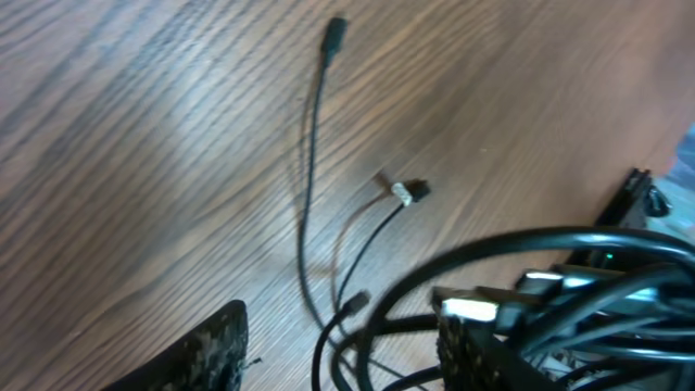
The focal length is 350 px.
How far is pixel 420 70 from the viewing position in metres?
0.289

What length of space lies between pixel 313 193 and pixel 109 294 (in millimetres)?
144

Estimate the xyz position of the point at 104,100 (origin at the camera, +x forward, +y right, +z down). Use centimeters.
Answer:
(19.3, -13.4, -5.3)

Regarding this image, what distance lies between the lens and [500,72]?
332 millimetres

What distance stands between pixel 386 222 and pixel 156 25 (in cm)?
21.2

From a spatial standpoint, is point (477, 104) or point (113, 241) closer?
point (113, 241)

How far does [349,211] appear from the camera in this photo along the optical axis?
11.14 inches

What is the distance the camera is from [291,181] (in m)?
0.254

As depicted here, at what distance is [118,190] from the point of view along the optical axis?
0.204m

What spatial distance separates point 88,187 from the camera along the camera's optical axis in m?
0.197

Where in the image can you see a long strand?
(310, 163)

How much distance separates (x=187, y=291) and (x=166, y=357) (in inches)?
7.51

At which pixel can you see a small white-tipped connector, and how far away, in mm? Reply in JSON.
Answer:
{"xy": [404, 193], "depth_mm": 301}

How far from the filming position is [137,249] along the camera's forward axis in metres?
0.215

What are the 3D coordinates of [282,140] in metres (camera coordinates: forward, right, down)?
(0.245, -0.046, -0.038)

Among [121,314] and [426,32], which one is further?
[426,32]

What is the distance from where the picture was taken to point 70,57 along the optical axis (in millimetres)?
182

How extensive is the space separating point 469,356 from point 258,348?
0.760 feet

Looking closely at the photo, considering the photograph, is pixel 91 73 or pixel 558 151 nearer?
pixel 91 73
